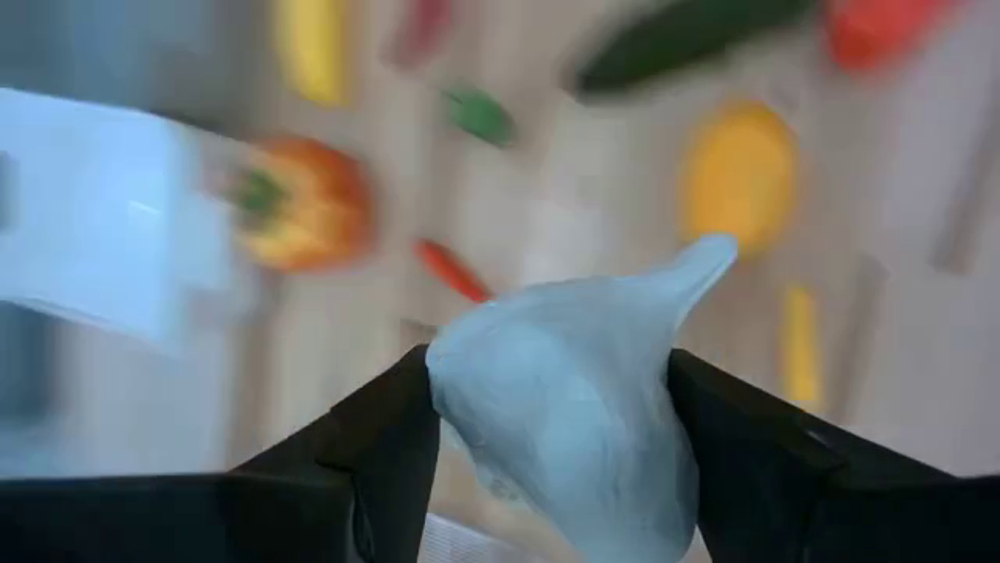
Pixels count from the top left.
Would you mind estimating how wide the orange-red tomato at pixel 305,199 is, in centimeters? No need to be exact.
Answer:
8 centimeters
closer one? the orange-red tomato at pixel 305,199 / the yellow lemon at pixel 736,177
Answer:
the yellow lemon
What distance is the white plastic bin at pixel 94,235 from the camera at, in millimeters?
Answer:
323 millimeters
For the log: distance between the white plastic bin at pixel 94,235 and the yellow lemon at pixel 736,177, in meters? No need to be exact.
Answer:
0.38 meters
